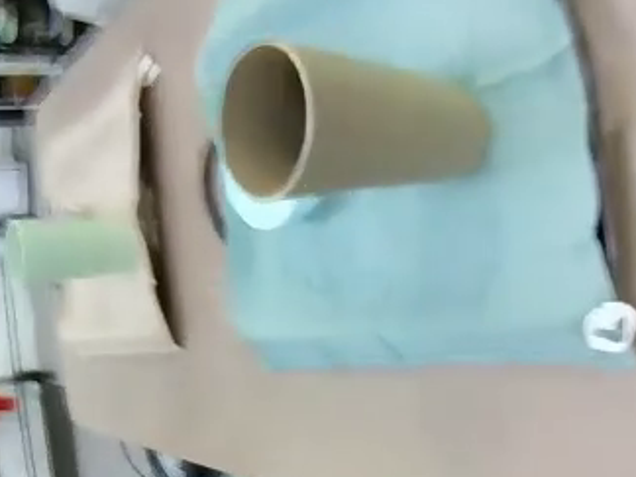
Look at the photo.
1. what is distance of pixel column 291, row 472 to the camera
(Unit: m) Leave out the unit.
0.660
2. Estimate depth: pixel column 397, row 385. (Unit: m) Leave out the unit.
0.545
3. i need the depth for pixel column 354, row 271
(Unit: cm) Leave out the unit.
55.9
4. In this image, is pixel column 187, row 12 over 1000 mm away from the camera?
No.
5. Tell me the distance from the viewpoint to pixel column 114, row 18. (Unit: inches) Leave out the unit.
35.4
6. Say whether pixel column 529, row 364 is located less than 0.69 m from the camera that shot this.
Yes.
